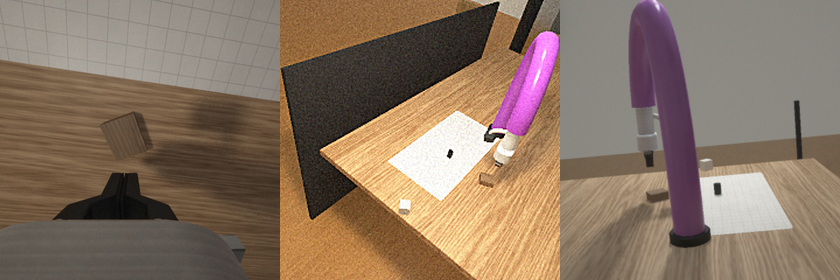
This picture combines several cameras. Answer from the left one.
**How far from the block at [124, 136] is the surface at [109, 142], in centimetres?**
2.1 cm

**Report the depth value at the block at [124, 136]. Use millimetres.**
167 mm

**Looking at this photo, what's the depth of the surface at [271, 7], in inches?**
5.8 in

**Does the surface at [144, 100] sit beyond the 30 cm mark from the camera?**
no

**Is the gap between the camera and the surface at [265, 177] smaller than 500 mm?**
yes

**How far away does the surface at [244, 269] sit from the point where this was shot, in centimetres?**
30.9 cm

